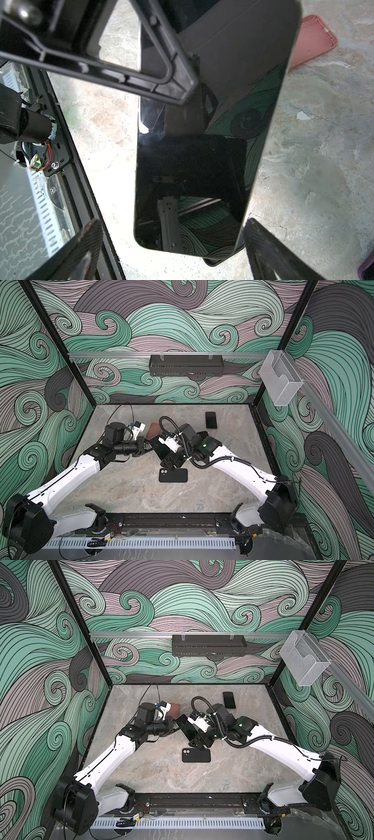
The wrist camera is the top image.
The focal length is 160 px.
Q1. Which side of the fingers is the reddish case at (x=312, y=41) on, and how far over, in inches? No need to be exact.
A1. right 10 inches

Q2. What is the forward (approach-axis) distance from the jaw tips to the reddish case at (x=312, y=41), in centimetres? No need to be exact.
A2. about 26 centimetres

